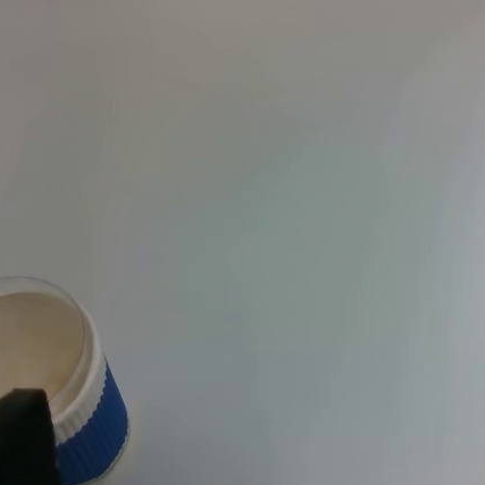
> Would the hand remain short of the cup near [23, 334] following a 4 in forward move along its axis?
yes
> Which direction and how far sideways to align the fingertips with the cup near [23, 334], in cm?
left 12.8 cm
